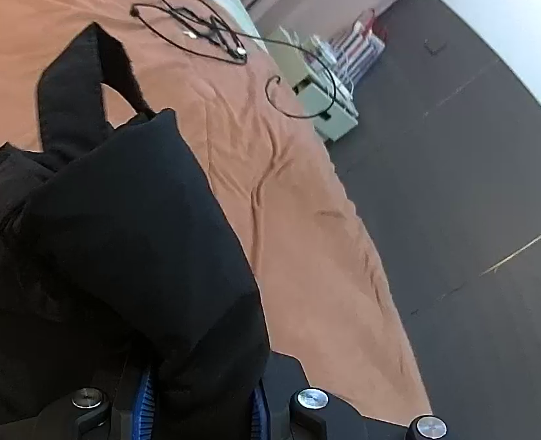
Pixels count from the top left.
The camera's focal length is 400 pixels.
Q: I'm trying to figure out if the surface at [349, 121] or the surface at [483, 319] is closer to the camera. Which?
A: surface at [483, 319]
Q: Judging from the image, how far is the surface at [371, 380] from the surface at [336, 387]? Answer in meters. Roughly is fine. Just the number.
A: 0.1
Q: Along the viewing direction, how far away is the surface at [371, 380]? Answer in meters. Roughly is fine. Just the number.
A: 0.5
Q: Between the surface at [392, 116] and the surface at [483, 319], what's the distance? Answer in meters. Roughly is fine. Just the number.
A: 0.9
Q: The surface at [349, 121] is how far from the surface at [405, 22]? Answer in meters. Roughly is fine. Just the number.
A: 0.6
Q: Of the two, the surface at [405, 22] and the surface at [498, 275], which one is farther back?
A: surface at [405, 22]
